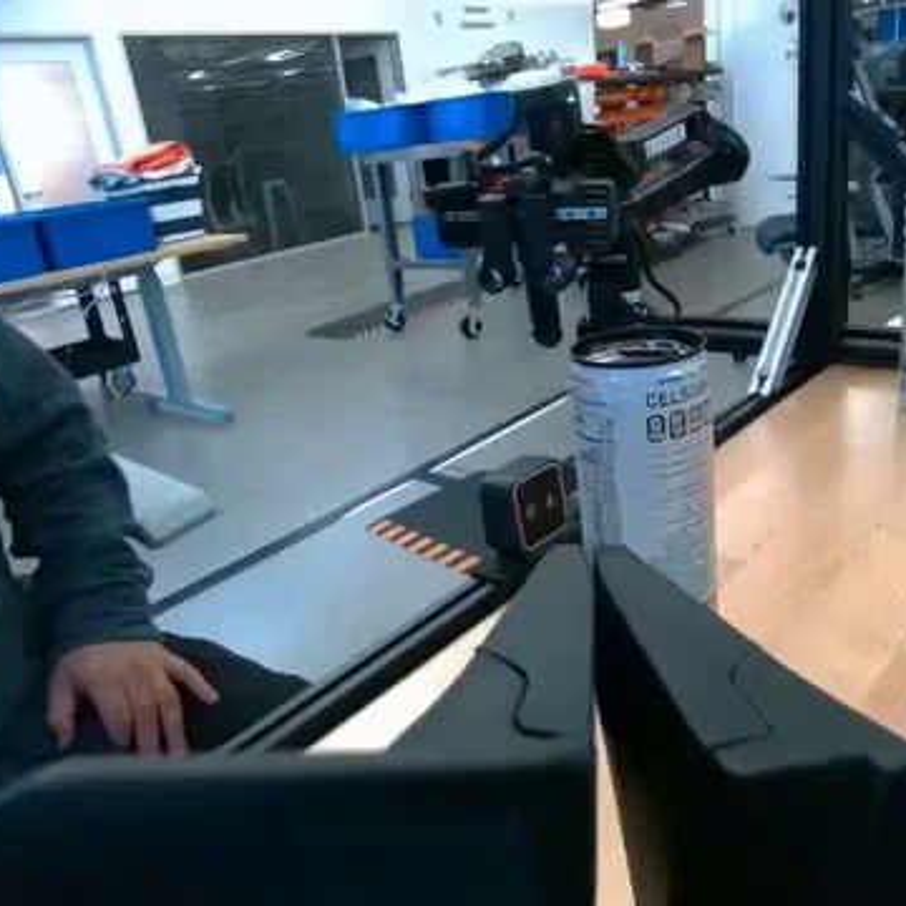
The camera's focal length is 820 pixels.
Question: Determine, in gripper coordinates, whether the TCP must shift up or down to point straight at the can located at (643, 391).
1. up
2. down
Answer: 2

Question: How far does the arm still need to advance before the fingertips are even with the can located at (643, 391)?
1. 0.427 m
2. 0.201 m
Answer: 2

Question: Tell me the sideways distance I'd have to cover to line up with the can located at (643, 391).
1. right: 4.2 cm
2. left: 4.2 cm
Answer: 1

